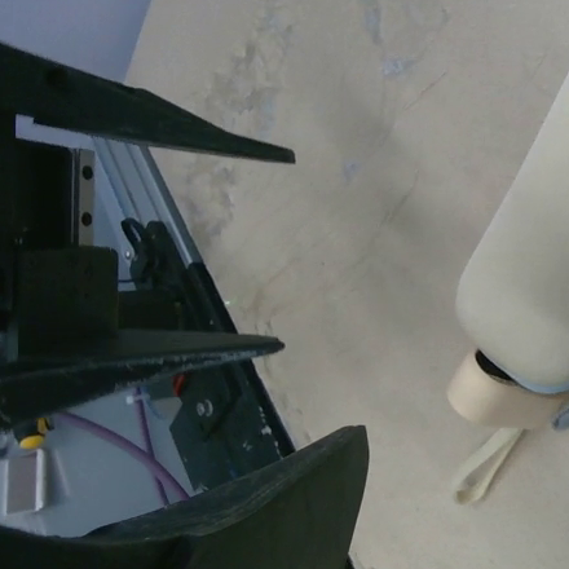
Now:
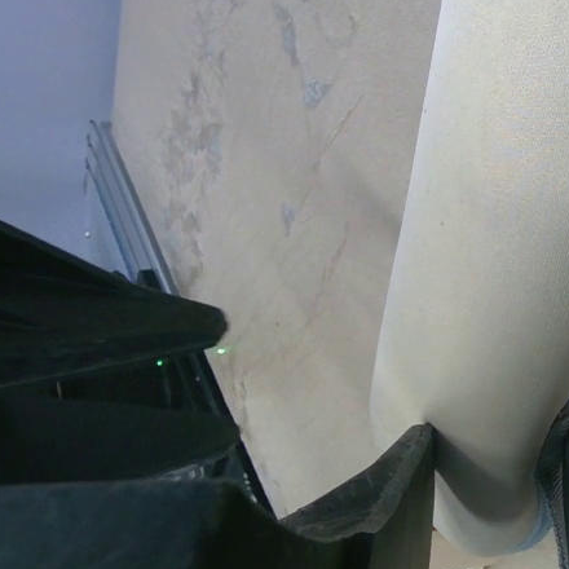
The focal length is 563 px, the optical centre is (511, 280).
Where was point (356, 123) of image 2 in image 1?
[437, 93]
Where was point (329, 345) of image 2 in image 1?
[382, 278]
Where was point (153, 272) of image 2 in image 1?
[162, 224]
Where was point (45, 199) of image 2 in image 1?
hidden
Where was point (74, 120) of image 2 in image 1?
hidden
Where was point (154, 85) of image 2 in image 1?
[193, 50]
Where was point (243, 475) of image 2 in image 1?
[258, 409]
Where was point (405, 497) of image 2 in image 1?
on the gripper
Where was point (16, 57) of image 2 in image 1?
[45, 6]
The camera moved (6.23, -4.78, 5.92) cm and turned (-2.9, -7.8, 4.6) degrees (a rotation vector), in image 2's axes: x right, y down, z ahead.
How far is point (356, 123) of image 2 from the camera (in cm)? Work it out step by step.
In image 1: (437, 93)
Lens distortion: small
With the camera's turn undone = (437, 93) rotated by (2.9, 7.8, -4.6) degrees = (497, 66)
Disparity in x = 497 − 356 = 141 px
Pixels from centre = 497 − 511 = -14 px
Depth = (focal length × move right − pixels from centre × move ahead) / disparity = (563 × 6.23 − (-14) × 5.92) / 141 = (3507.49 − (-82.88)) / 141 = 3590.37 / 141 = 25.5 cm
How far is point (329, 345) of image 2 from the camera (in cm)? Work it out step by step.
In image 1: (382, 278)
Lens distortion: small
With the camera's turn undone = (382, 278) rotated by (2.9, 7.8, -4.6) degrees = (460, 257)
Disparity in x = 460 − 329 = 131 px
Pixels from centre = 460 − 511 = -51 px
Depth = (focal length × move right − pixels from centre × move ahead) / disparity = (563 × 6.23 − (-51) × 5.92) / 131 = (3507.49 − (-301.92)) / 131 = 3809.41 / 131 = 29.1 cm
